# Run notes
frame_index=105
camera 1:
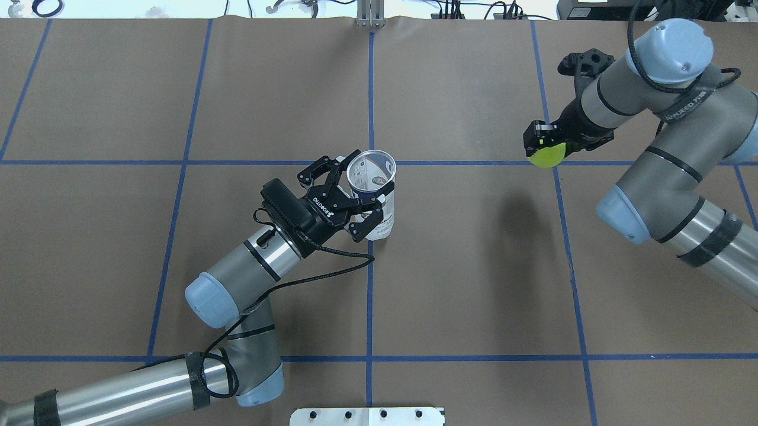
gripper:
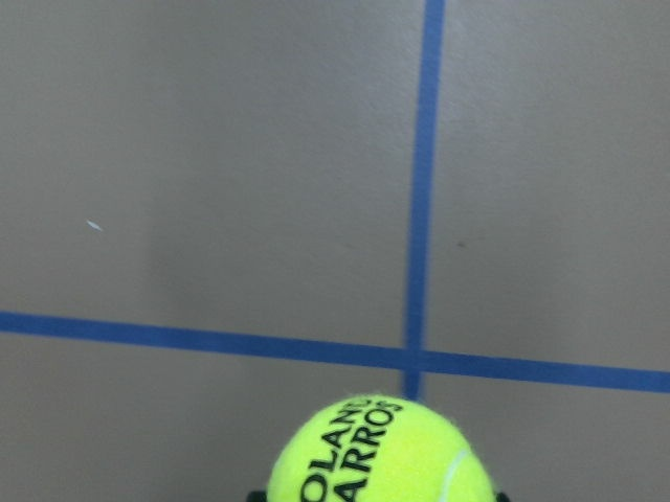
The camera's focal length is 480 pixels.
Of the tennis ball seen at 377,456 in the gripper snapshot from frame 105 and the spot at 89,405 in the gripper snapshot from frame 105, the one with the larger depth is the spot at 89,405 in the gripper snapshot from frame 105.
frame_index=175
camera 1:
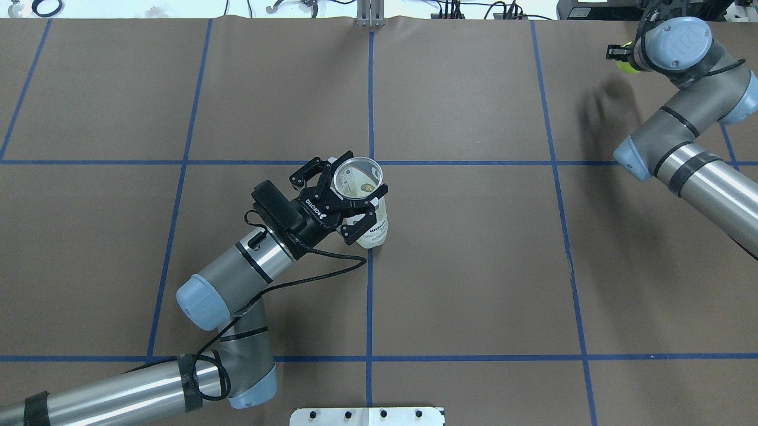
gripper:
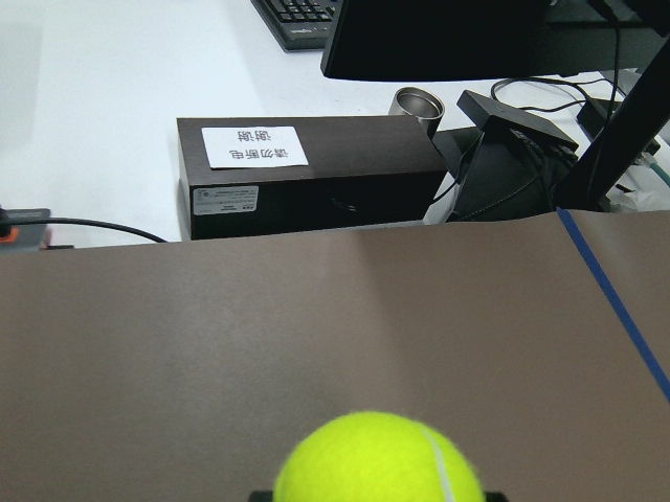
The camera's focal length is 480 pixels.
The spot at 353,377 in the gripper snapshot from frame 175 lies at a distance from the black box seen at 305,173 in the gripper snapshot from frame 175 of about 0.188m.
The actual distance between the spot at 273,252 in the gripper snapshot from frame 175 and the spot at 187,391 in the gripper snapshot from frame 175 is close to 0.097m.
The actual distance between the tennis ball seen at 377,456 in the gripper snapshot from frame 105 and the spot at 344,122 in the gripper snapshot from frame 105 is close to 0.165m.
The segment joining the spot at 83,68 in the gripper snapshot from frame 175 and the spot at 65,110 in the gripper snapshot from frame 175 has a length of 0.076m.
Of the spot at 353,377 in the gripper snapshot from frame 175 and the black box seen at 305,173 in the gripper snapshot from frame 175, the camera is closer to the spot at 353,377 in the gripper snapshot from frame 175.
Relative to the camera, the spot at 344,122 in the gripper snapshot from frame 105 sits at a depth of 0.242m.
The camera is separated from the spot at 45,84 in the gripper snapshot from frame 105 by 0.245m.
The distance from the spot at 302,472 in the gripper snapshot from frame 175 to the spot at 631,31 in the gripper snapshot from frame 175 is 0.493m.
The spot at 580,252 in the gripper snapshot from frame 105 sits 0.235m from the camera.
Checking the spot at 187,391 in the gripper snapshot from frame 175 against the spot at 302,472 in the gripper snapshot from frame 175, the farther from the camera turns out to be the spot at 187,391 in the gripper snapshot from frame 175.
